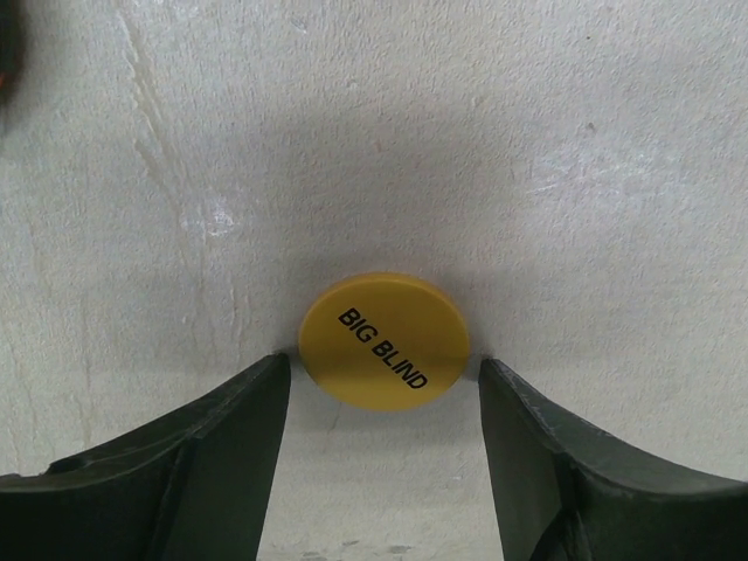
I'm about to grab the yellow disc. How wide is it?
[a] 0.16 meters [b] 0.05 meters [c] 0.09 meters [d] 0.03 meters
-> [b] 0.05 meters
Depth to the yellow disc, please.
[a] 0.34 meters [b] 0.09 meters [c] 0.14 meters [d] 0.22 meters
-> [c] 0.14 meters
